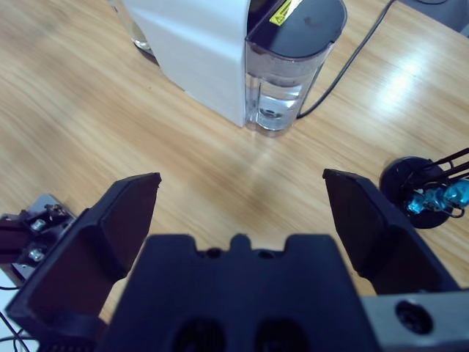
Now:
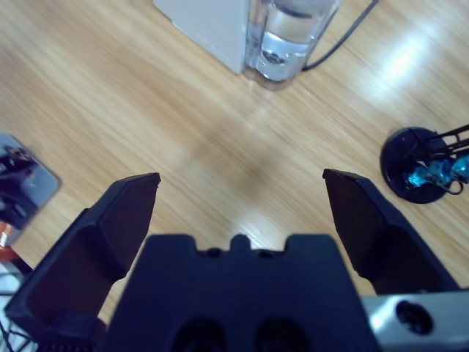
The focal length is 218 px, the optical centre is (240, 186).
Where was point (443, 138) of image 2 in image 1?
[438, 165]
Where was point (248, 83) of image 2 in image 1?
[250, 133]
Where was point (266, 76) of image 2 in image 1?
[265, 128]
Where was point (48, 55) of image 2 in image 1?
[83, 125]
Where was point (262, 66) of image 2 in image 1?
[261, 120]
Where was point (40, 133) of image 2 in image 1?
[76, 190]
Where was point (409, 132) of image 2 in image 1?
[403, 163]
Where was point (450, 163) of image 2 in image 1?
[442, 190]
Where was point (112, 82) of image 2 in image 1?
[136, 143]
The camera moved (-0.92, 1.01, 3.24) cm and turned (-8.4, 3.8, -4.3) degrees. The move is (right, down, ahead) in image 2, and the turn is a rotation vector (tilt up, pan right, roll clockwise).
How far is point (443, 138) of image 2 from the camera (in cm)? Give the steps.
Same point in image 1: (438, 165)
Lens distortion: small
Without the rotation = (438, 165) rotated by (8.4, -3.8, 4.3) degrees = (419, 148)
Shift in x = 419 - 443 = -24 px
Pixels from centre = 419 - 240 = 179 px
Depth = (focal length · move right - pixels from centre · move ahead) / shift = (218 · (-0.92) - 179 · 3.24) / (-24) = (-200.56 - 579.96) / (-24) = -780.52 / (-24) = 32.5 cm
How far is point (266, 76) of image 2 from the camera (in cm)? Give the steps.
Same point in image 1: (265, 128)
Lens distortion: small
Without the rotation = (265, 128) rotated by (8.4, -3.8, 4.3) degrees = (257, 94)
Shift in y = 94 - 76 = 18 px
Pixels from centre = 94 - 186 = -92 px
Depth = (focal length · move down - pixels from centre · move ahead) / shift = (218 · 1.01 - (-92) · 3.24) / 18 = (220.18 - (-298.08)) / 18 = 518.26 / 18 = 28.8 cm
